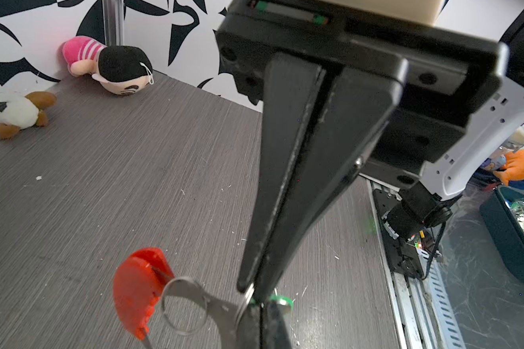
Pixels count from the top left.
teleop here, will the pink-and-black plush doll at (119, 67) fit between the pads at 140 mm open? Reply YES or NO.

YES

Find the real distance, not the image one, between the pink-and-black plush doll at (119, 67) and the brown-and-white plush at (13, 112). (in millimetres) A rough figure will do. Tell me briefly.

approx 190 mm

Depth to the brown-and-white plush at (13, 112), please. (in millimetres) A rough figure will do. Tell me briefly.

Around 433 mm.

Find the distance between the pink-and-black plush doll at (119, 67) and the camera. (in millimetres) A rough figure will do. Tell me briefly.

The camera is 538 mm from the pink-and-black plush doll at (119, 67).

